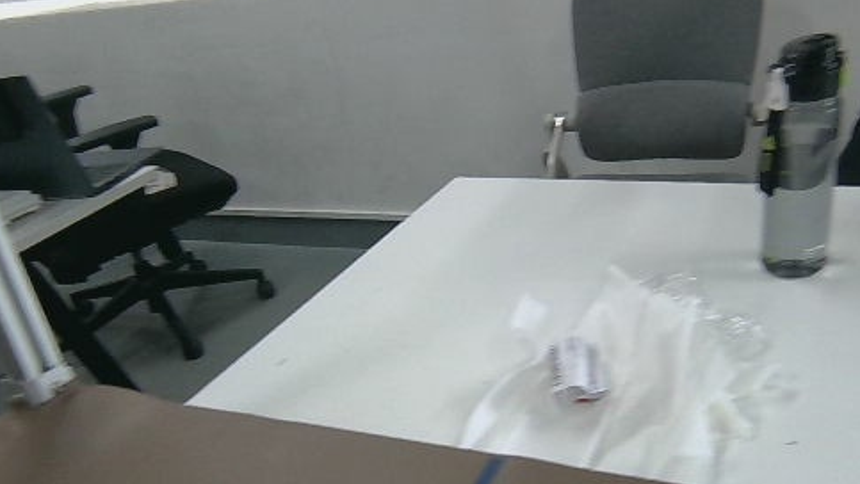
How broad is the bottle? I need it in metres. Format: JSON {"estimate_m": 0.068}
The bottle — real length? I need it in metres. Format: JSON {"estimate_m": 0.239}
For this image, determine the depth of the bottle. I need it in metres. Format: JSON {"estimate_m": 0.803}
